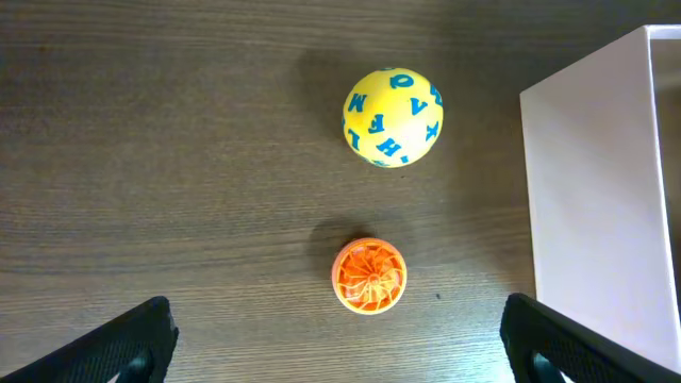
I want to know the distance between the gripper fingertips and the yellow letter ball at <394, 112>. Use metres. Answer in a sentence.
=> The yellow letter ball at <394, 112> is located 0.140 metres from the end effector's fingertips.
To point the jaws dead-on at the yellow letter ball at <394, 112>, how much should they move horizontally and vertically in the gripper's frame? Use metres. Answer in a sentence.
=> To line the gripper up with the yellow letter ball at <394, 112> in its own frame, it should move 0.032 metres right and 0.025 metres up.
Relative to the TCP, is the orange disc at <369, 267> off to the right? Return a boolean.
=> True
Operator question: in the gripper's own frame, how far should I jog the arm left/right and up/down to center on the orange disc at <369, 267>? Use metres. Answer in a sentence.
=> To line the gripper up with the orange disc at <369, 267> in its own frame, it should move 0.020 metres right and 0.076 metres down.
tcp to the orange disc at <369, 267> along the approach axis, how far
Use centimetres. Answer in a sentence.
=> The forward distance from the fingertips along the gripper's pointing direction to the orange disc at <369, 267> is 11.7 centimetres.
